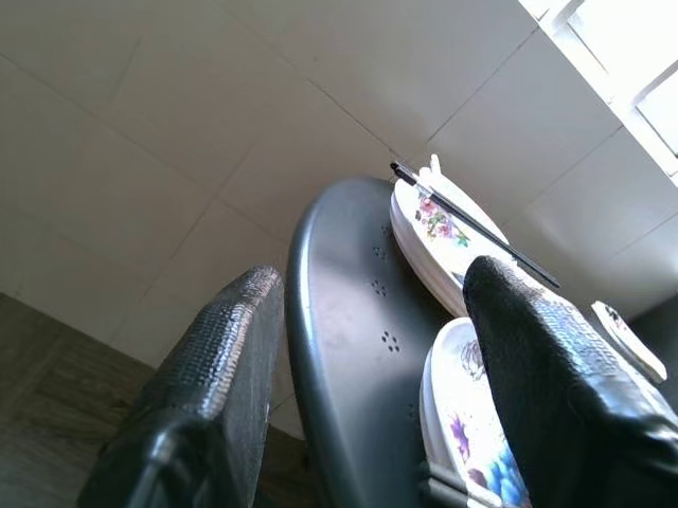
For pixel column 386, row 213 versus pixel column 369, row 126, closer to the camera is pixel column 386, row 213.
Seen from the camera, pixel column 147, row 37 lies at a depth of 54.4 cm.
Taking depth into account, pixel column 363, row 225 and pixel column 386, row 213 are 6.8 cm apart.
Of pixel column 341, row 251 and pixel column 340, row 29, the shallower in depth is pixel column 341, row 251.
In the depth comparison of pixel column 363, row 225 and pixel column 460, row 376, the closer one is pixel column 460, row 376.
